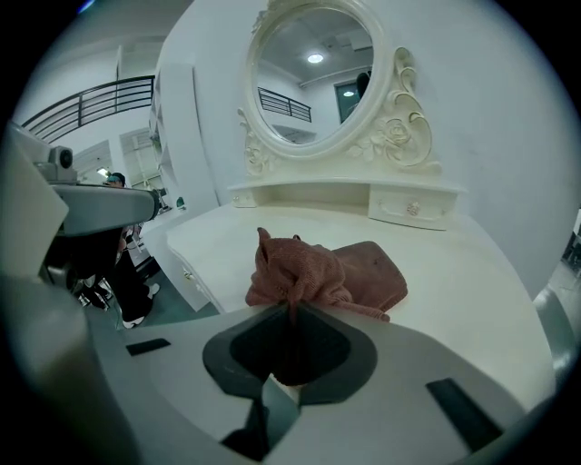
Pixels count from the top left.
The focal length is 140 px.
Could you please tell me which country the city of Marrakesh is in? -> Morocco
Which has the larger distance to the camera, the surface at 236,113 or the cloth at pixel 322,272? -> the surface at 236,113
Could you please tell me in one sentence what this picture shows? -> A gripper is positioned in front of a crumpled brown cloth on a white dressing table with an oval mirror.
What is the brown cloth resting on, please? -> The white dressing table
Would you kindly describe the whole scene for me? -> A wide-angle view from a gripper shows a white vanity table with an ornate oval mirror and a crumpled brown cloth on its top. On the left, part of some pale equipment is visible, with a person in dark trousers and white shoes behind it. A dark railing runs along an upper level in the background.
